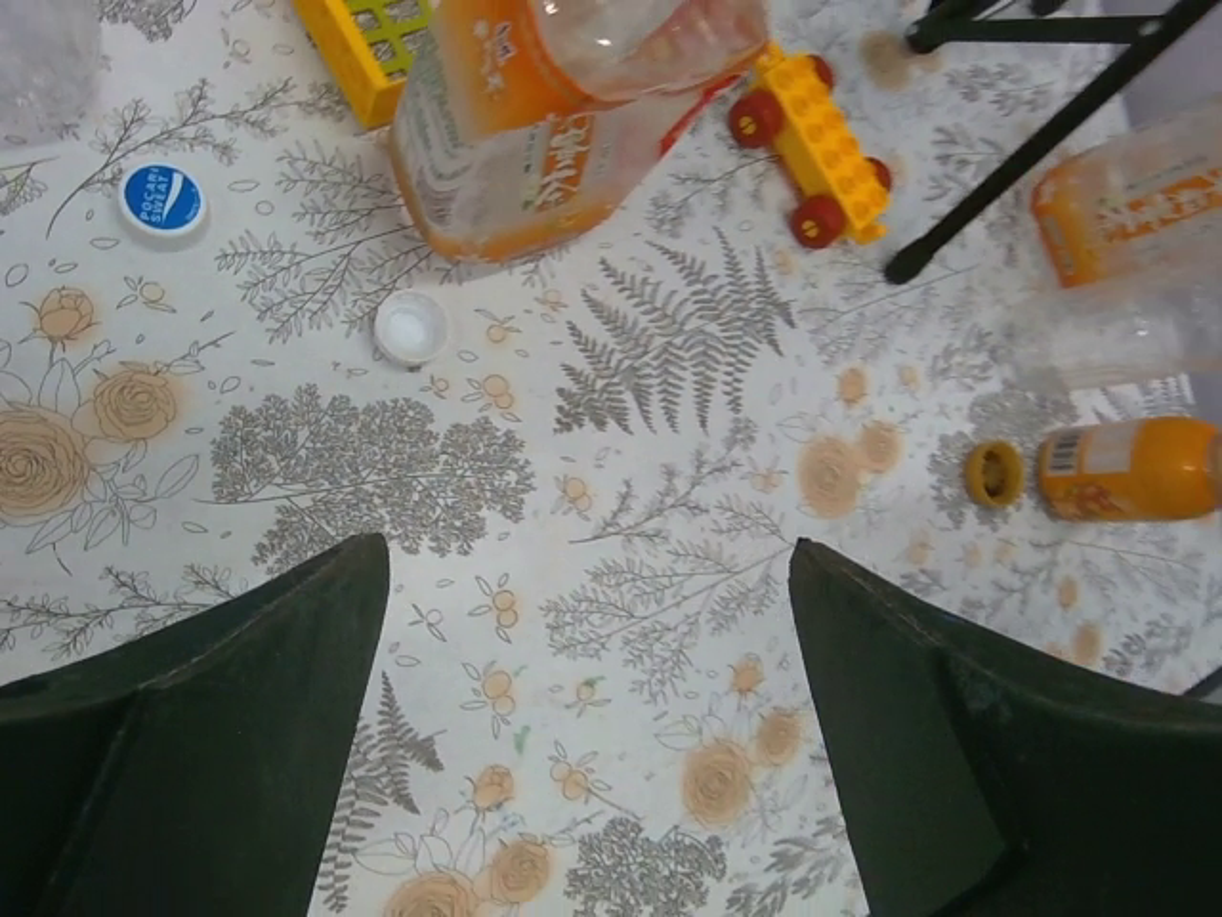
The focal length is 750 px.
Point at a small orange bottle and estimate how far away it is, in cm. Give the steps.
Location: (1152, 469)
Endpoints: (1129, 423), (1129, 520)
Size in pixels = 520 - 423 = 97 px
Actual size ≈ 5.9 cm
Depth = focal length × actual size / size in pixels = 750 × 5.9 / 97 = 45.6 cm
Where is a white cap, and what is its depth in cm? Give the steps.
Location: (409, 325)
Endpoints: (383, 301), (436, 354)
Size in pixels = √((436 - 383)² + (354 - 301)²) = 75 px
Actual size ≈ 3.1 cm
Depth = focal length × actual size / size in pixels = 750 × 3.1 / 75 = 31.0 cm
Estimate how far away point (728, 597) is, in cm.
38.2
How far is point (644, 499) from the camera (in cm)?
36.6
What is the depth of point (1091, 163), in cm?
46.0
